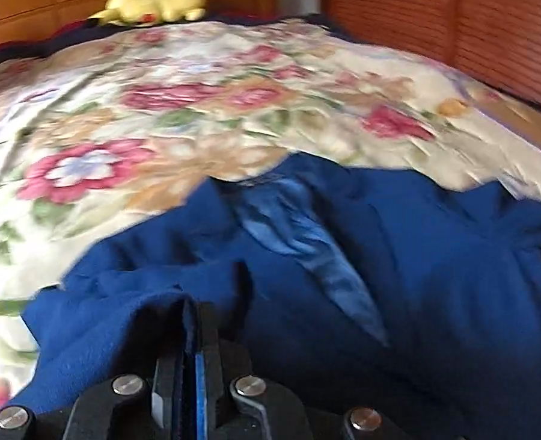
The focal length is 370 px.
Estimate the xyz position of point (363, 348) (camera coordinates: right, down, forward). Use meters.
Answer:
(0.074, 0.095, 0.265)

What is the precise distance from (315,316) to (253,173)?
0.247m

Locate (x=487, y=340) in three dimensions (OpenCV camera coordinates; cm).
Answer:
(19.3, 9.9, 27.0)

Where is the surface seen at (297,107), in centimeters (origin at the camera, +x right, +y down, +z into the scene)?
(5.6, -21.2, 68.7)

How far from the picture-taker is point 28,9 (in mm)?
1151

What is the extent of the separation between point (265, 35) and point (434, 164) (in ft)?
3.203

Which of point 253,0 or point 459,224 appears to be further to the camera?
point 253,0

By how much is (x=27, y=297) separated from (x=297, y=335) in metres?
0.247

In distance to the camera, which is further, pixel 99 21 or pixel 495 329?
pixel 99 21

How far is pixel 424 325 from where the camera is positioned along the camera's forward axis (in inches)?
11.24

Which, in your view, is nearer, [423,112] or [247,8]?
[423,112]

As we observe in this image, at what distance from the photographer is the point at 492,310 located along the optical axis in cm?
29.3

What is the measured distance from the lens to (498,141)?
595 mm

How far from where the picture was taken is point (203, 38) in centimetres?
120.4

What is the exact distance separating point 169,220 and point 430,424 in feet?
1.014

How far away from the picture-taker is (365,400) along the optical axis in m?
0.230

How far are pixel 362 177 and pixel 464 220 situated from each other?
0.141 meters

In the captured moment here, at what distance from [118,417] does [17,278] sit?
32.3cm

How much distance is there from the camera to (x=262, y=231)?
375 millimetres

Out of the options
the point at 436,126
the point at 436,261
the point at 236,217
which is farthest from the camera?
the point at 436,126

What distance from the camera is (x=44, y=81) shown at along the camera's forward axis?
89.6 centimetres

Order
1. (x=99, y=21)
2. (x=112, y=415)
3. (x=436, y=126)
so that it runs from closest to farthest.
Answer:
(x=112, y=415) → (x=436, y=126) → (x=99, y=21)

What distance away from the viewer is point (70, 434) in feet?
0.186
